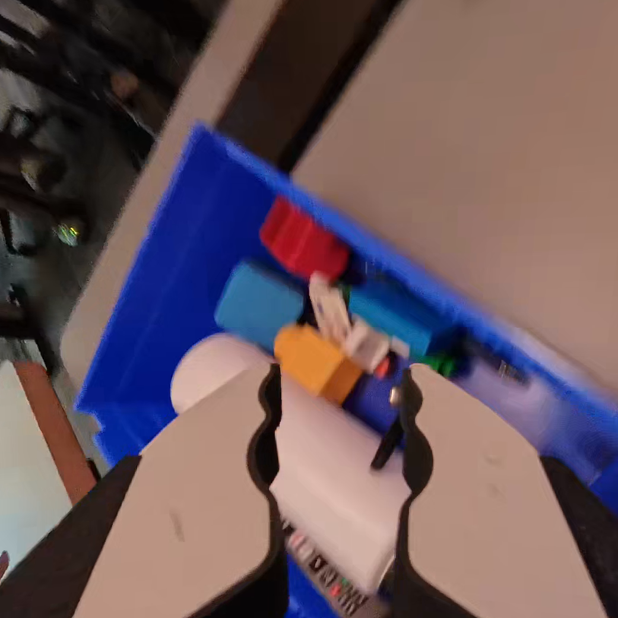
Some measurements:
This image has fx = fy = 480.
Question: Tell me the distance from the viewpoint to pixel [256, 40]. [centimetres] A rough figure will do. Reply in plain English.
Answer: Pixel [256, 40] sits about 46 cm away.

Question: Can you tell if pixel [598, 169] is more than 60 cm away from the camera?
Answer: no

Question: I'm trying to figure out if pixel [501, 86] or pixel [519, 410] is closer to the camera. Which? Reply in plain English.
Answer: It looks like pixel [519, 410] is nearer.

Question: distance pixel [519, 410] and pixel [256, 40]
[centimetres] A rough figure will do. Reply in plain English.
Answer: About 37 cm.

